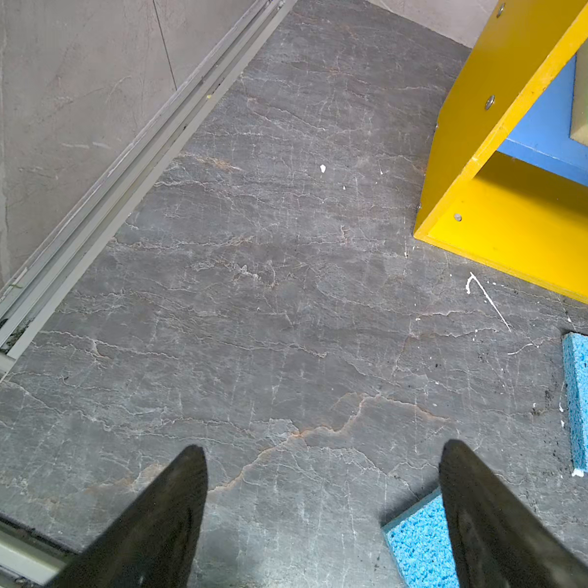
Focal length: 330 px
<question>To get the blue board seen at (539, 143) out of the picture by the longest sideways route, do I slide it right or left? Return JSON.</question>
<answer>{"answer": "left"}</answer>
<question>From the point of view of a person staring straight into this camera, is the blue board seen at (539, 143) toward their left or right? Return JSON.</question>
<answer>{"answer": "left"}</answer>
